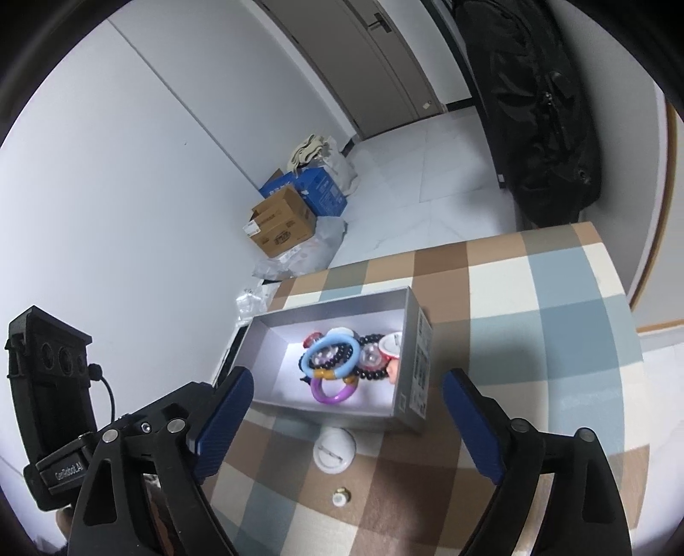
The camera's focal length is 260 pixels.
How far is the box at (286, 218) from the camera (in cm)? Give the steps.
Physical size ≈ 28.7 cm
Edges: (254, 242), (306, 205)
Apparent size = √((306 − 254)² + (242 − 205)²) = 64 px
Distance from the camera = focal length × physical size ÷ apparent size = 260 × 28.7 ÷ 64 = 116.6 cm
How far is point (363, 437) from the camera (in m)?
0.196
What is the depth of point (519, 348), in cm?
17.0
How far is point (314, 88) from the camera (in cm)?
179.5
